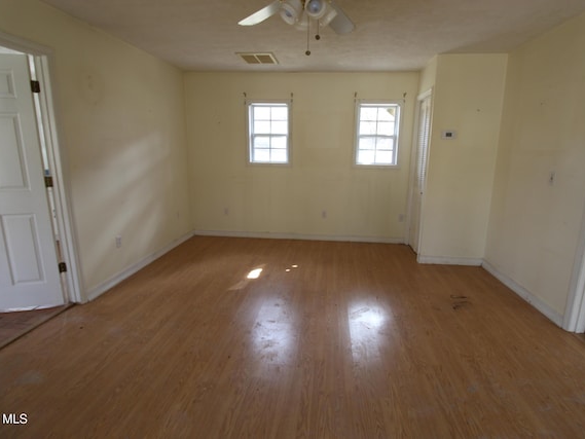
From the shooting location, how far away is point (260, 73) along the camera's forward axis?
465cm

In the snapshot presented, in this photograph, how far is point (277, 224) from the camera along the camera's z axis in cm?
511

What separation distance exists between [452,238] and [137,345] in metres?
3.68

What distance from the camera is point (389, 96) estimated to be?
14.7 feet

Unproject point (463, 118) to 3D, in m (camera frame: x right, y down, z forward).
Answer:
(2.06, -1.21, 3.60)

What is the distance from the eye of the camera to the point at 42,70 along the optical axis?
8.22ft

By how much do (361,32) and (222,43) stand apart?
1.51m

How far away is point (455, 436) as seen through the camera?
1.54m

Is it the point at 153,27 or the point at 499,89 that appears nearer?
the point at 153,27

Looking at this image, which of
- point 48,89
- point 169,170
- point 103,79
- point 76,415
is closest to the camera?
point 76,415

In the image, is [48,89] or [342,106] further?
[342,106]

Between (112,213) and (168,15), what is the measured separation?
1993 mm

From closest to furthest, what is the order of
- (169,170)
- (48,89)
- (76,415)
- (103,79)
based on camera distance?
(76,415)
(48,89)
(103,79)
(169,170)

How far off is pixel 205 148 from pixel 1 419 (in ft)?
13.1

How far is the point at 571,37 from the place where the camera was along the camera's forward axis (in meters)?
2.48

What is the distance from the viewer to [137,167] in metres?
3.71

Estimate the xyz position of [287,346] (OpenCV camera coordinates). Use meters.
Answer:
(-0.03, 0.96, 2.29)

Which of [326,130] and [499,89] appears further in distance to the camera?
[326,130]

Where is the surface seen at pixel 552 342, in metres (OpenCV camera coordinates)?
(2.02, 0.96, 2.31)

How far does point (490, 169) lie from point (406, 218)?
139cm

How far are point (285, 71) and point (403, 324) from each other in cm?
383

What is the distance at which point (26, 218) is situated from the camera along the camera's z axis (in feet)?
8.68

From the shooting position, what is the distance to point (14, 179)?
258 cm
